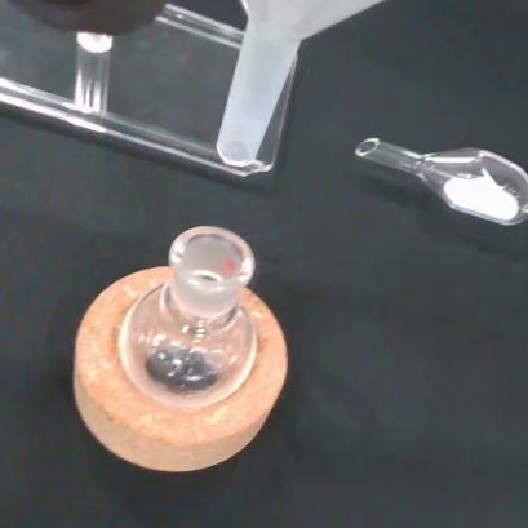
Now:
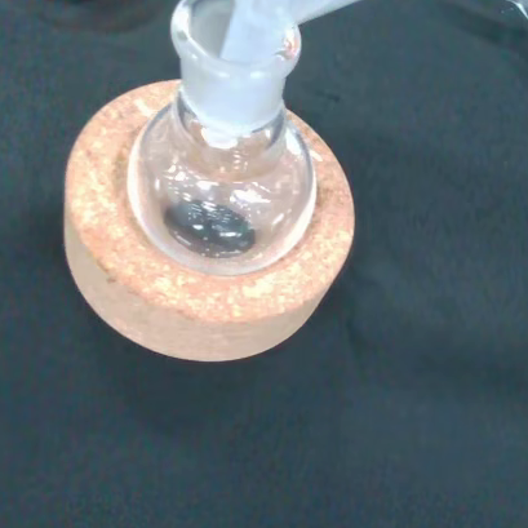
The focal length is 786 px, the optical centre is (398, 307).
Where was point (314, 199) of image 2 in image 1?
[255, 348]
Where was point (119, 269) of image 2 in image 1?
[115, 411]
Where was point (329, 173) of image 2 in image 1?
[267, 327]
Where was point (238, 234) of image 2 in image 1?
[200, 377]
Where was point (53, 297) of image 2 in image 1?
[66, 431]
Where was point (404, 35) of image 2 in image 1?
[330, 205]
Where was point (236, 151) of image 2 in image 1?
[201, 326]
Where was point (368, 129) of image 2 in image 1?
[302, 282]
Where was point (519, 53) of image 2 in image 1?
[422, 210]
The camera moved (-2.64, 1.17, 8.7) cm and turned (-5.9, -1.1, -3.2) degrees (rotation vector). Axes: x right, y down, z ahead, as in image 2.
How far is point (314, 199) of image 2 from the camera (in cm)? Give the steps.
Match in image 1: (255, 348)
Lens distortion: small
Corrected for the turn = (255, 348) rotated by (5.9, 1.1, 3.2) degrees = (271, 259)
Disparity in y = 259 - 199 = 60 px
Pixels from centre = 259 - 307 = -48 px
Depth = (focal length · move down - pixels from centre · move ahead) / disparity = (786 · 1.17 - (-48) · 8.7) / 60 = (919.62 - (-417.6)) / 60 = 1337.22 / 60 = 22.3 cm
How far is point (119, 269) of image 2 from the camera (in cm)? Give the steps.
Match in image 1: (115, 411)
Lens distortion: small
Corrected for the turn = (115, 411) rotated by (5.9, 1.1, 3.2) degrees = (131, 314)
Disparity in y = 314 - 269 = 45 px
Pixels from centre = 314 - 307 = 7 px
Depth = (focal length · move down - pixels from centre · move ahead) / disparity = (786 · 1.17 - 7 · 8.7) / 45 = (919.62 - 60.9) / 45 = 858.72 / 45 = 19.1 cm
